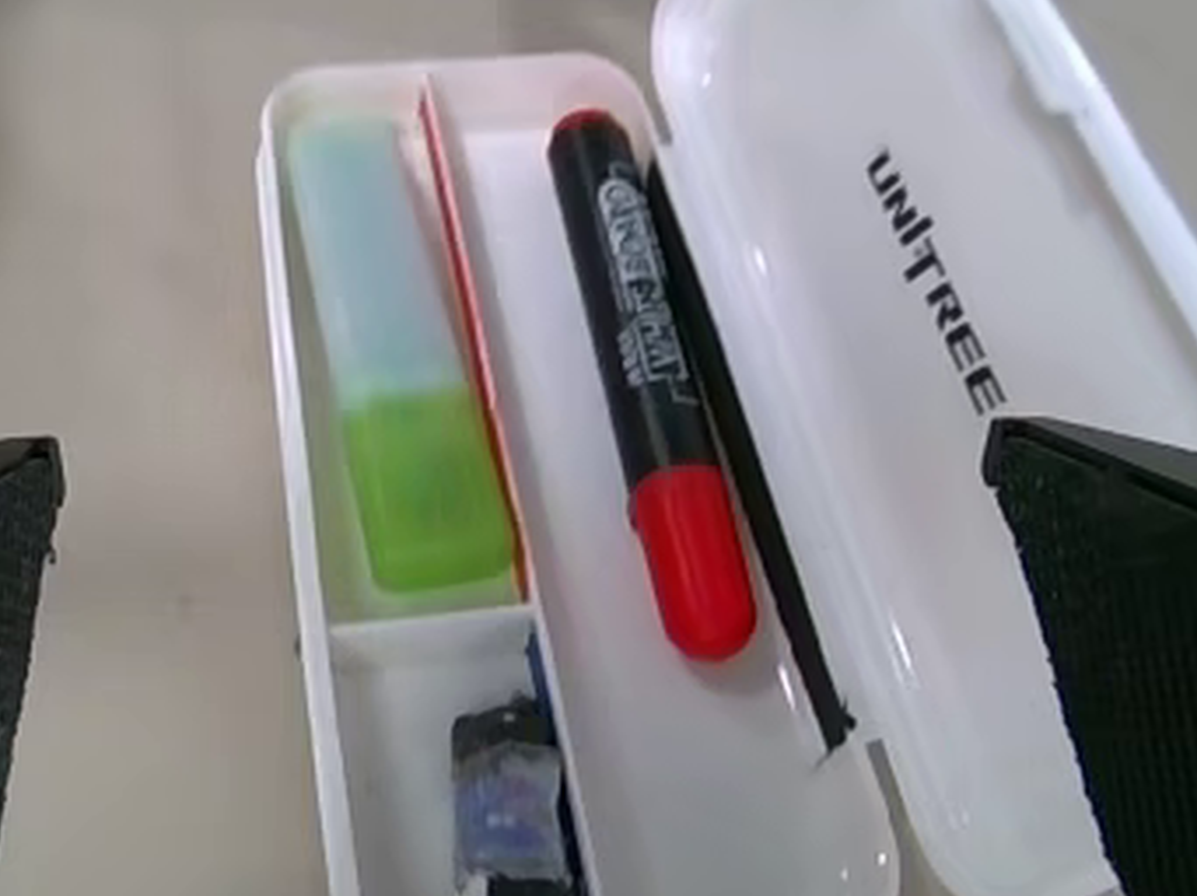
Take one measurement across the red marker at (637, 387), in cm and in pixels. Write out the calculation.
Physical span ≈ 1.8 cm
Edges: (606, 395), (694, 375)
Apparent span = sqrt((694 - 606)^2 + (395 - 375)^2) = 90 px
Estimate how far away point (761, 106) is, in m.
0.291
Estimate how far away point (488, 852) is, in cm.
21.9
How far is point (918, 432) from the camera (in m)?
0.244
